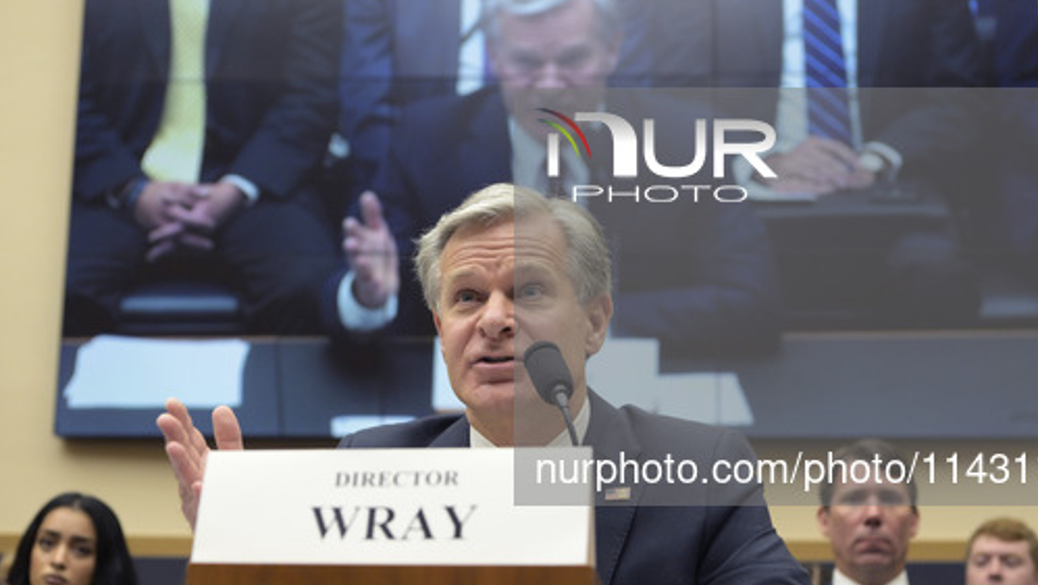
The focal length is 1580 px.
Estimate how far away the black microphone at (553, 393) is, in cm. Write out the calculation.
Opposite edges: (531, 345), (579, 445)
Actual size parallel to the image plane: about 15.0 cm
Apparent size = sqrt((579 - 531)^2 + (445 - 345)^2) = 111 px
Distance = focal length * actual size / apparent size = 1580 * 15.0 / 111 = 213.5 cm
